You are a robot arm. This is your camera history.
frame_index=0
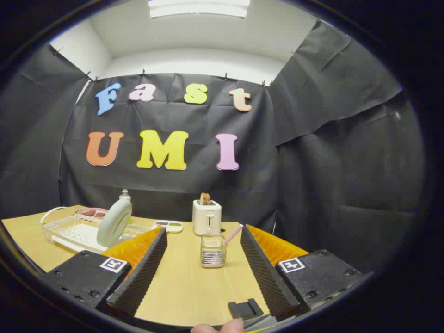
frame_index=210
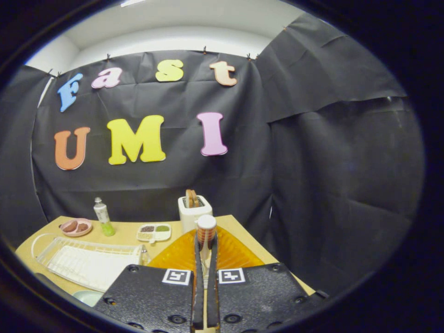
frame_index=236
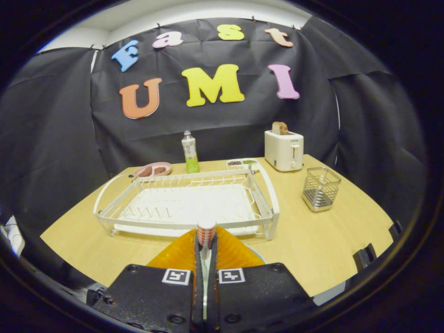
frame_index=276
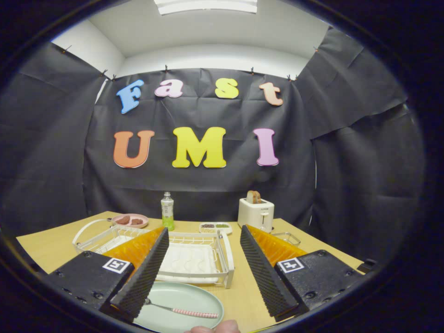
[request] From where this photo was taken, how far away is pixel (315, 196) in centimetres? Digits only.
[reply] 95.8
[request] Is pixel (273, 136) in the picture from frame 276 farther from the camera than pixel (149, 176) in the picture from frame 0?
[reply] Yes
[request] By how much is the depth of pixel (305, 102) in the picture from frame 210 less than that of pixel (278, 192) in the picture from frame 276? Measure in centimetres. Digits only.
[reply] 35.7
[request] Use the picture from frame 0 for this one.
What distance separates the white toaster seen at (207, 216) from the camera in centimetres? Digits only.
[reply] 61.6
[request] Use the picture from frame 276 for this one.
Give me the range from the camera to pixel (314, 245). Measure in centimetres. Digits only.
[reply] 39.5
